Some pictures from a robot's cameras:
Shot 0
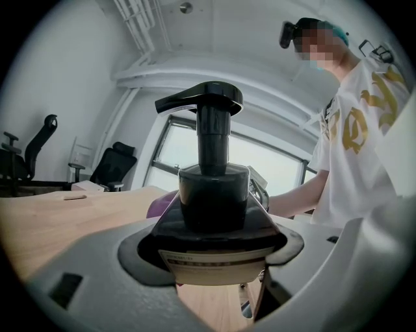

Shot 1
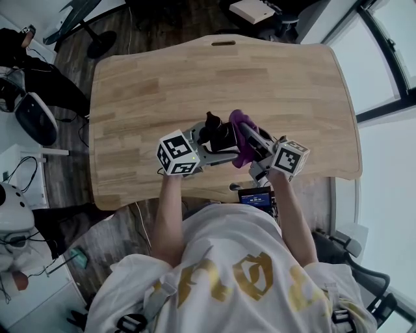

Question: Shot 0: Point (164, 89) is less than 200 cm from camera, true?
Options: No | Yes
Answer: Yes

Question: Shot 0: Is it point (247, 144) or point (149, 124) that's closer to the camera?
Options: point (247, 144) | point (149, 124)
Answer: point (149, 124)

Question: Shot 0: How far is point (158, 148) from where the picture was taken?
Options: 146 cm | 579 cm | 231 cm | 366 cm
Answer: 146 cm

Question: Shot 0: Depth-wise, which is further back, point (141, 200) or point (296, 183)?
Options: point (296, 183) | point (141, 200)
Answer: point (296, 183)

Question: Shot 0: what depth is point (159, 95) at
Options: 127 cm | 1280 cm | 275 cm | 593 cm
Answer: 127 cm

